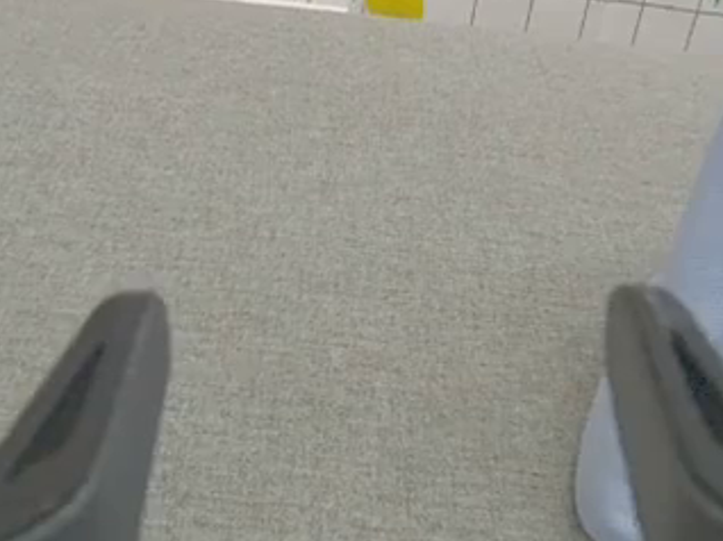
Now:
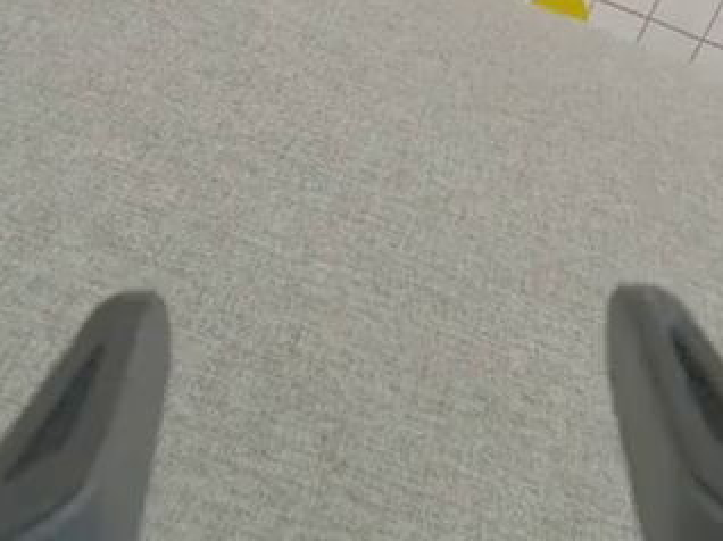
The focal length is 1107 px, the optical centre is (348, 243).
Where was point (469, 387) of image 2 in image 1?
[297, 395]
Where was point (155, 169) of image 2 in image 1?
out of view
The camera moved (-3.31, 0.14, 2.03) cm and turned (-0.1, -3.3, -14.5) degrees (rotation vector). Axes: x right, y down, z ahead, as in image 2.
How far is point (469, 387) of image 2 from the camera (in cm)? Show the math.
Match in image 1: (297, 395)
Lens distortion: small
With the camera's turn undone = (297, 395) rotated by (0.1, 3.3, 14.5) degrees = (324, 383)
Parallax in x = 324 - 469 = -145 px
Pixels from centre = 324 - 348 = -24 px
Depth = (focal length * move right - pixels from centre * move ahead) / parallax = (1107 * (-3.31) - (-24) * 2.03) / (-145) = (-3664.17 - (-48.72)) / (-145) = -3615.45 / (-145) = 24.9 cm
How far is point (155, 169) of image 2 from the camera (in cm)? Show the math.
Match in image 1: out of view, so can't triangulate
Estimated depth ≈ 27.9 cm
